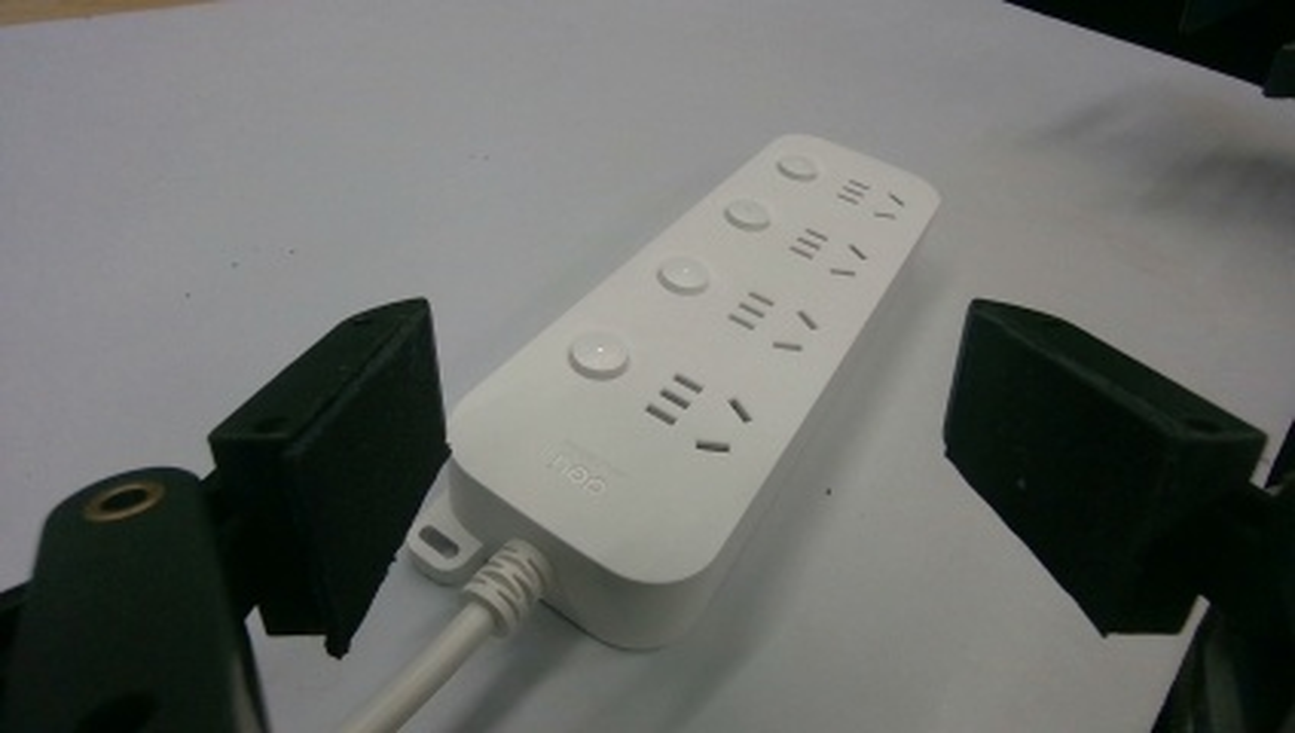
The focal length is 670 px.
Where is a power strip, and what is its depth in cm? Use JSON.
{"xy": [621, 435], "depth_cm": 15.3}
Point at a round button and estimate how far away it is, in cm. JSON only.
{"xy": [600, 352], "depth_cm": 17.0}
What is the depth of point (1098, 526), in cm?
7.7
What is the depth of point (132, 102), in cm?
29.6
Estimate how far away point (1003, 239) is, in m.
0.291
